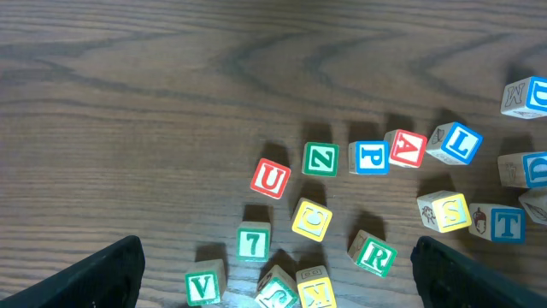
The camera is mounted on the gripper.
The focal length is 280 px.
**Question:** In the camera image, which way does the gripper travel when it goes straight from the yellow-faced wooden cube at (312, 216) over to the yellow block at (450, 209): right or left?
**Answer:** right

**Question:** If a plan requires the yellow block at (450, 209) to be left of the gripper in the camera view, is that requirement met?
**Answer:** no

